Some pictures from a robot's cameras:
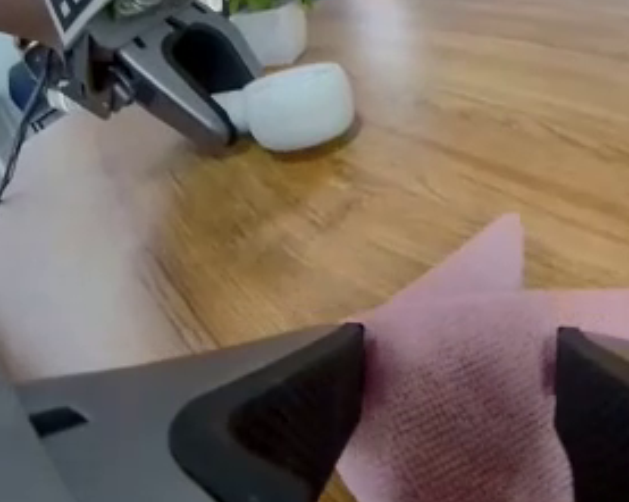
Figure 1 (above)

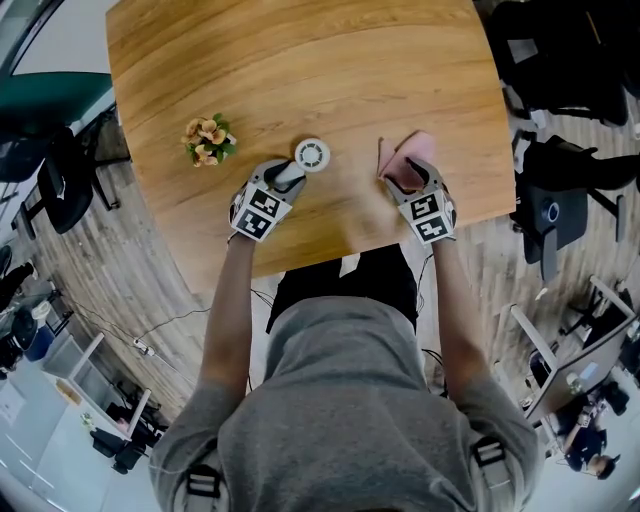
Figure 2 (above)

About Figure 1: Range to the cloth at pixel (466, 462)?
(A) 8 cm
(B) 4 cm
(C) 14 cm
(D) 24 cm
(A)

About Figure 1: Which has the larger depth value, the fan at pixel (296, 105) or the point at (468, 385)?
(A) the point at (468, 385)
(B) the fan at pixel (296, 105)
(B)

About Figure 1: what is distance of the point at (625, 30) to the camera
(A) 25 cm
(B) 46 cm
(A)

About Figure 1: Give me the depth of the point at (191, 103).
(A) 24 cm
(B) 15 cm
(A)

